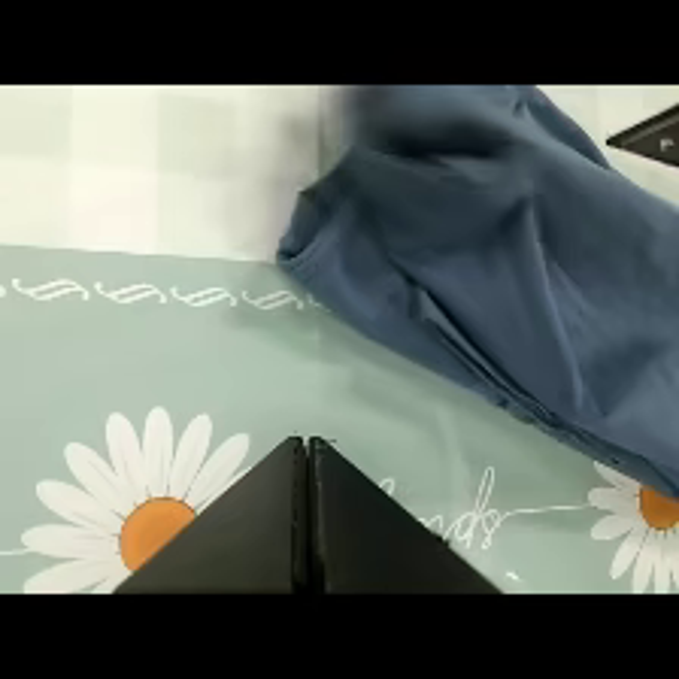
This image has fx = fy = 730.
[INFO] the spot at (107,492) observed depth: 32 centimetres
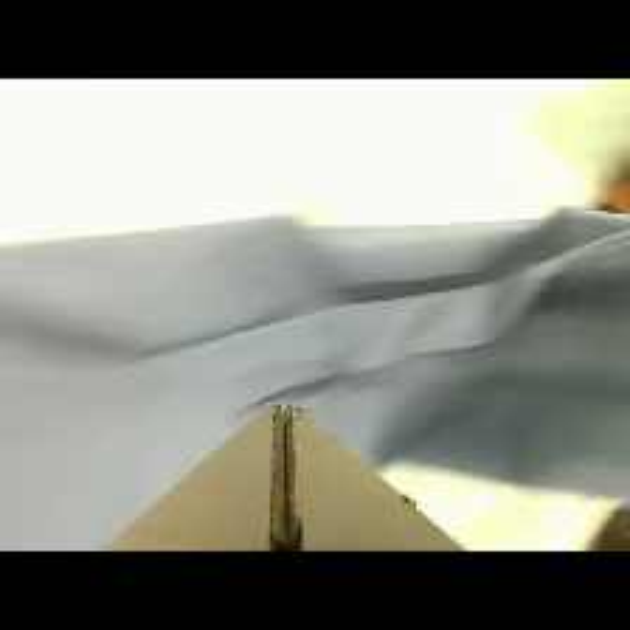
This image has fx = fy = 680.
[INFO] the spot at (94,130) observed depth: 30 centimetres
